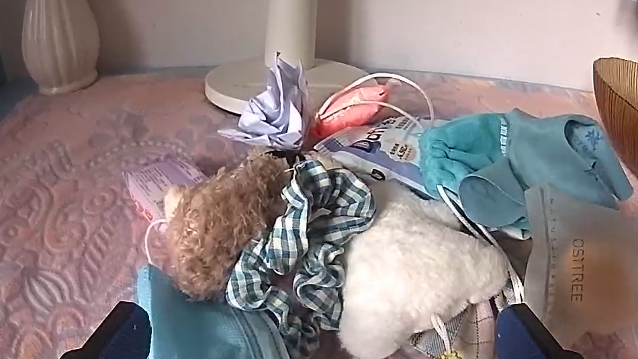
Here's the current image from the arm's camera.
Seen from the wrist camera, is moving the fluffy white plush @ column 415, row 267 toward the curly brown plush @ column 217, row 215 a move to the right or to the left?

left

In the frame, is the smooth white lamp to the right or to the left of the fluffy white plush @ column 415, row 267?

left

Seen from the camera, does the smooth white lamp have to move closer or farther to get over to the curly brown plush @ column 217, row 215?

closer

